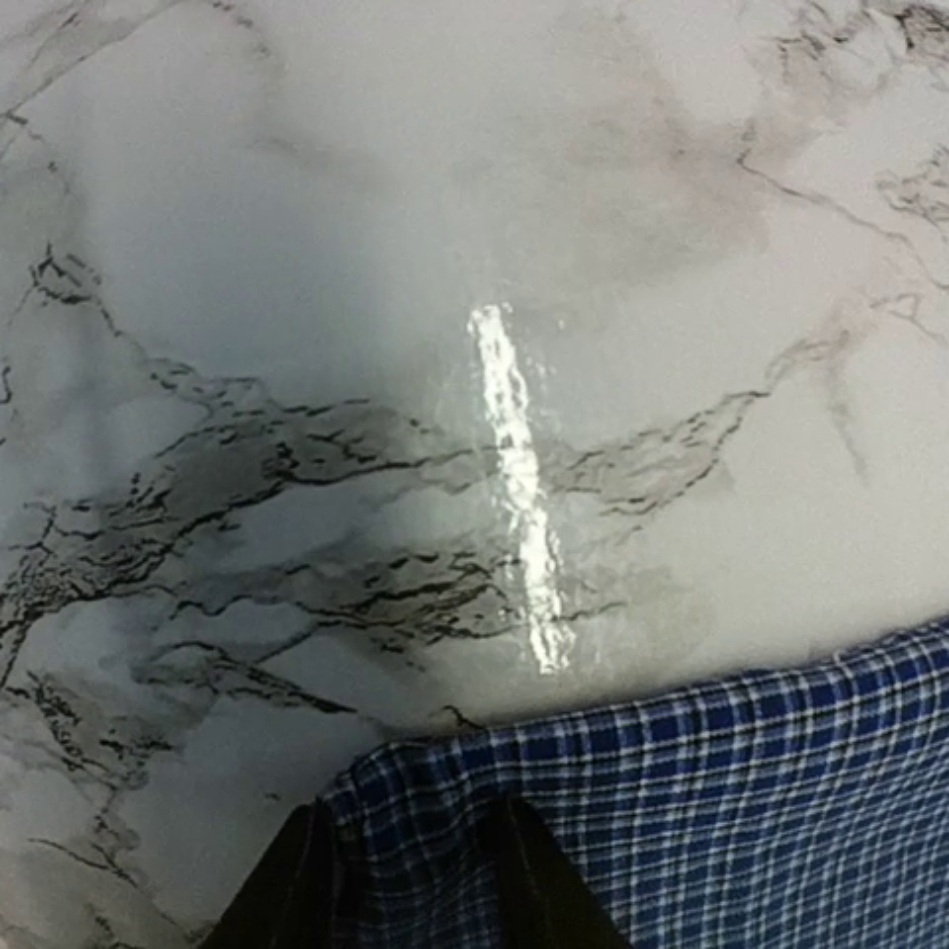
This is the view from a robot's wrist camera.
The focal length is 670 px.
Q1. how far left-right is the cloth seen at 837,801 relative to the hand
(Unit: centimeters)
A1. 7.5 centimeters to the right to line up with the cloth seen at 837,801.

